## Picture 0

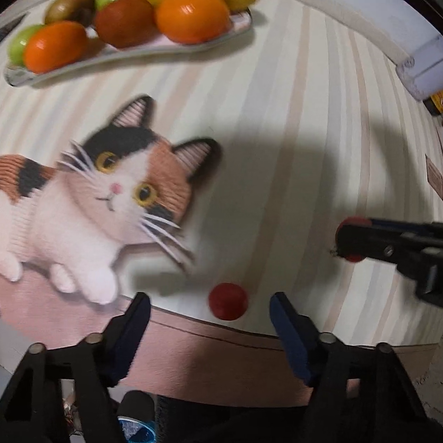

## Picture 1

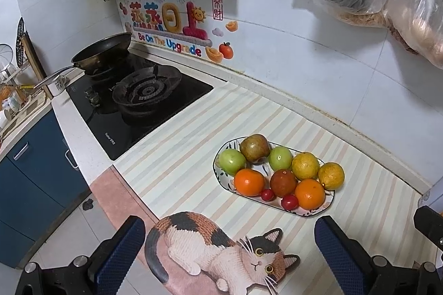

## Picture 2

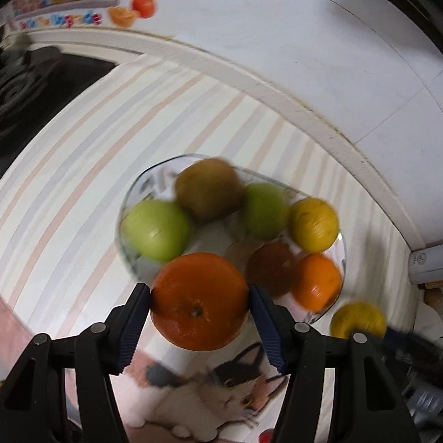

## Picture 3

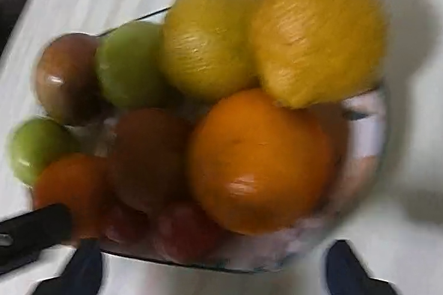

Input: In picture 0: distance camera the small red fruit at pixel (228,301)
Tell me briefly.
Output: 12.9 centimeters or so.
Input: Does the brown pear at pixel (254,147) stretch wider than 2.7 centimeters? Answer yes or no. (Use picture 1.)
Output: Yes.
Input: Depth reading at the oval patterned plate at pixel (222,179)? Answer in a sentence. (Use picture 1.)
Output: It's 44.5 centimeters away.
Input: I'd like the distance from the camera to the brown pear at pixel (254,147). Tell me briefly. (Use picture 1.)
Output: Estimated at 43.8 centimeters.
